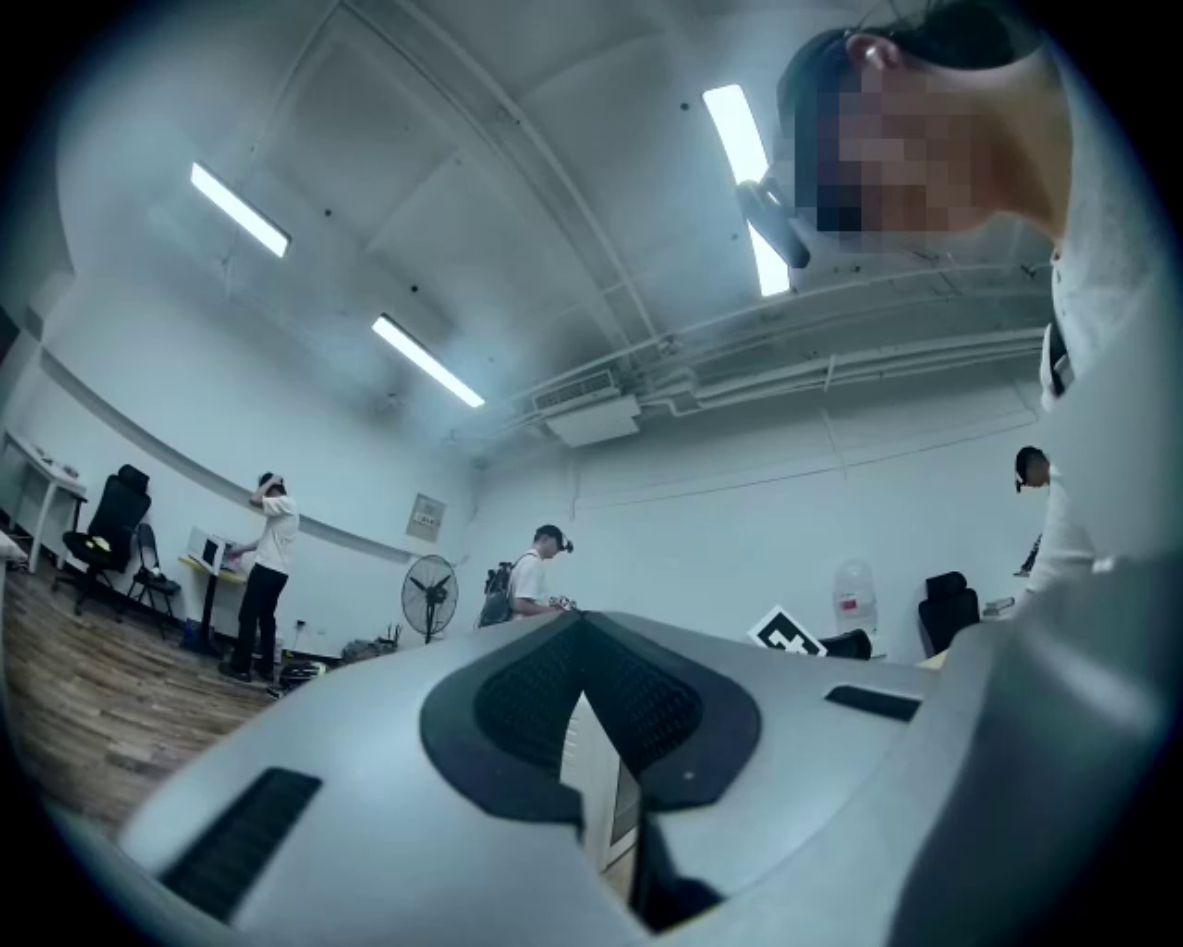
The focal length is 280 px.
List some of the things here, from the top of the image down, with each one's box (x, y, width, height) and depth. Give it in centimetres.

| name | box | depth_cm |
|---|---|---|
| ceiling light | [372, 314, 112, 95] | 176.8 |
| white air conditioner | [532, 370, 89, 46] | 244.4 |
| white air conditioner | [545, 396, 96, 52] | 274.9 |
| black standing fan | [401, 555, 57, 89] | 246.7 |
| dark backpack | [479, 555, 46, 72] | 153.2 |

